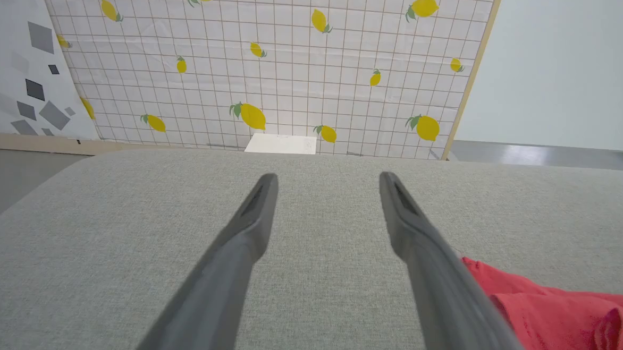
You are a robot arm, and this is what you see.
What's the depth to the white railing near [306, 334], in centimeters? White railing not visible.
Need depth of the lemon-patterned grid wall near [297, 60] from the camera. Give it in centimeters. Around 76.3 cm.
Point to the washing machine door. Not in frame.
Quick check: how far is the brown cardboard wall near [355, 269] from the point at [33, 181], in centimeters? Not in this picture.
